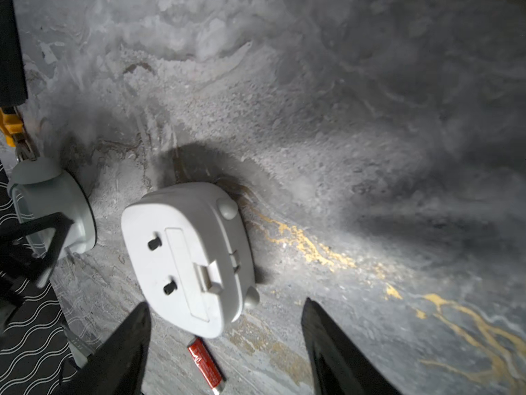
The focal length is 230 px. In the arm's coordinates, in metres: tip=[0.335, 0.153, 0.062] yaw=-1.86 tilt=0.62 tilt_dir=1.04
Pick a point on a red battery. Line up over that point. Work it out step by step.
Red battery: pixel (202, 357)
Going straight down, the gripper lands at: (284, 249)
Offset right in the picture ≈ -0.070 m
Offset up in the picture ≈ -0.134 m
Picture right, in the arm's axes = (cos(yaw), sin(yaw)) = (cos(-1.86), sin(-1.86)) = (-0.285, -0.958)
Picture up, in the arm's axes = (-sin(yaw), cos(yaw)) = (0.958, -0.285)
Move = offset right * picture right + offset up * picture up = -0.070 * (-0.285, -0.958) + (-0.134) * (0.958, -0.285) = (-0.108, 0.105) m
Goal = tip + move = (0.335, 0.153) + (-0.108, 0.105) = (0.227, 0.258) m
Length of the move = sqrt((-0.108)^2 + 0.105^2) = 0.151 m
Lined up before moving (within 0.02 m)? 0.151 >= 0.02, so no
